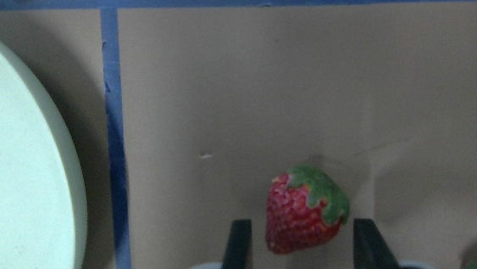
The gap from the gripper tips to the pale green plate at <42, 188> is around 5.5 inches.
